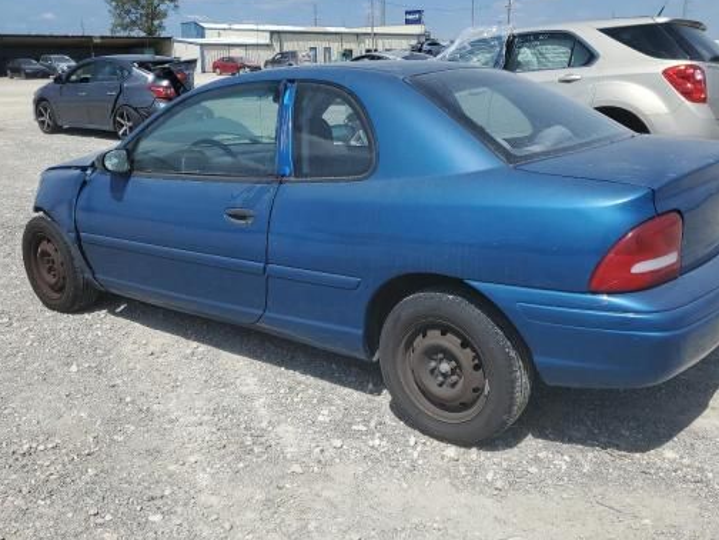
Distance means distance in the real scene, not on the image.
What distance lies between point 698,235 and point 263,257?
6.16ft

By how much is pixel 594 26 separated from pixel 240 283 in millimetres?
5277

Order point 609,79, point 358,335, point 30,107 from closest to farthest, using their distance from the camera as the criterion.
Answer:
point 358,335
point 609,79
point 30,107

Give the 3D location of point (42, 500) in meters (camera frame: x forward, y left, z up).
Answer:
(2.87, 1.22, -0.89)

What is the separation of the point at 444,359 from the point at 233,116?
1.76 meters

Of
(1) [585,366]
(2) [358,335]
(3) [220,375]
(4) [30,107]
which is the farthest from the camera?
(4) [30,107]

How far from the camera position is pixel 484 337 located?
282cm

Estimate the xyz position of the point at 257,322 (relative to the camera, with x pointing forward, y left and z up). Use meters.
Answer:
(3.63, 0.50, -0.26)

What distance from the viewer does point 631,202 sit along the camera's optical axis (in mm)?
2529

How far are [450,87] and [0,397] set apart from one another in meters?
2.69

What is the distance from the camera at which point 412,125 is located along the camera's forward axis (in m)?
3.03

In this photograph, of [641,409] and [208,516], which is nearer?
[208,516]

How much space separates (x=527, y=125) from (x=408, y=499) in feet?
5.60

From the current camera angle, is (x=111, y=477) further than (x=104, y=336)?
No

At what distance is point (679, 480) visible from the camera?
2788 millimetres

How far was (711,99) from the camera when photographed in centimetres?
641

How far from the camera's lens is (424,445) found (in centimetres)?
313

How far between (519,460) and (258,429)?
3.82 feet

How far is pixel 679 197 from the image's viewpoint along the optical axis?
8.81 ft

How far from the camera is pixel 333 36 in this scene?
252ft

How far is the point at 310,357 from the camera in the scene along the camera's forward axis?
4.00 meters

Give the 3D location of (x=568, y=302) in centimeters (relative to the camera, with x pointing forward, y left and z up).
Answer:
(260, -75, -12)

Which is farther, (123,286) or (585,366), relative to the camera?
(123,286)
